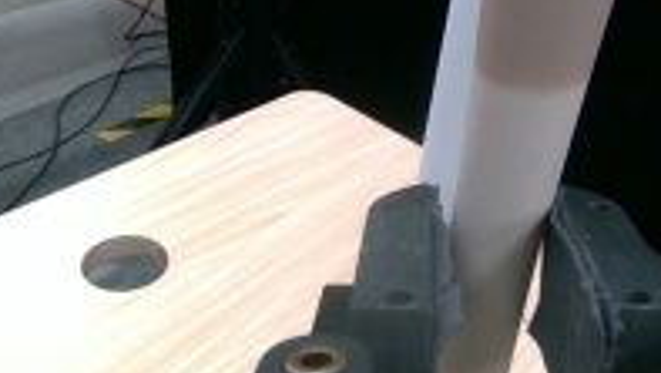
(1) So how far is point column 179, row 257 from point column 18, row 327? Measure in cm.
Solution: 9.7 cm
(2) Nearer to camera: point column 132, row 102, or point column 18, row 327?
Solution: point column 18, row 327
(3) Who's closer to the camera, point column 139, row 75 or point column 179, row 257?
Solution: point column 179, row 257
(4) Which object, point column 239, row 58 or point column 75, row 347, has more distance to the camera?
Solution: point column 239, row 58
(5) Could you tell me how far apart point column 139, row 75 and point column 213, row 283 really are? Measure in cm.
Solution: 165.6 cm
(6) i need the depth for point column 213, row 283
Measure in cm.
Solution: 44.9 cm
